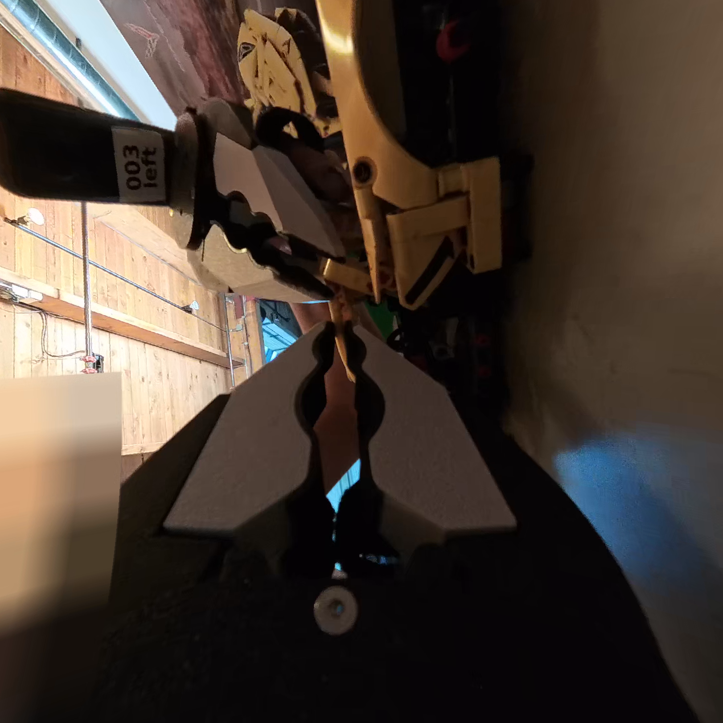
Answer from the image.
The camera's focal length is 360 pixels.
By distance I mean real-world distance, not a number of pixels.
[INFO] direct distance point <674, 301>–point <466, 348>: 9 centimetres
[INFO] direct distance point <160, 551>–point <142, 252>: 509 centimetres
[INFO] direct distance point <601, 17>–point <663, 277>: 5 centimetres
[INFO] range to point <142, 252>: 420 centimetres
[INFO] sensor-to-point <663, 277> distance: 6 centimetres
[INFO] farther item, point <160, 551> vs point <277, 263>: Point <277, 263>
[INFO] point <601, 17>-point <466, 348> closer to camera: Point <601, 17>
[INFO] point <674, 301> distance from viewpoint: 6 centimetres
